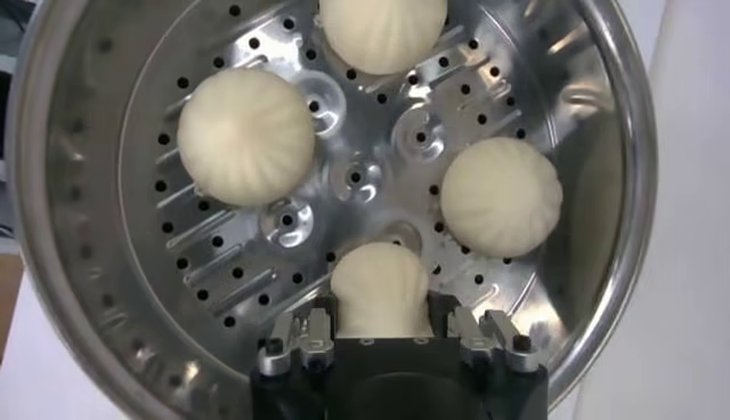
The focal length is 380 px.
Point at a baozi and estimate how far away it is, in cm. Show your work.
Location: (381, 288)
Edges: (336, 294), (428, 287)
Span in pixels = √((428 - 336)² + (294 - 287)²) = 92 px
Real span ≈ 5.6 cm
Depth = focal length · real span / span in pixels = 380 · 5.6 / 92 = 23.1 cm
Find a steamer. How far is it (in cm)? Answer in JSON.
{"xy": [228, 268], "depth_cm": 23.3}
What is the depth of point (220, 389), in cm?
20.7
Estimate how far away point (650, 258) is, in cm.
41.6
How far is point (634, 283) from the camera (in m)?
0.192
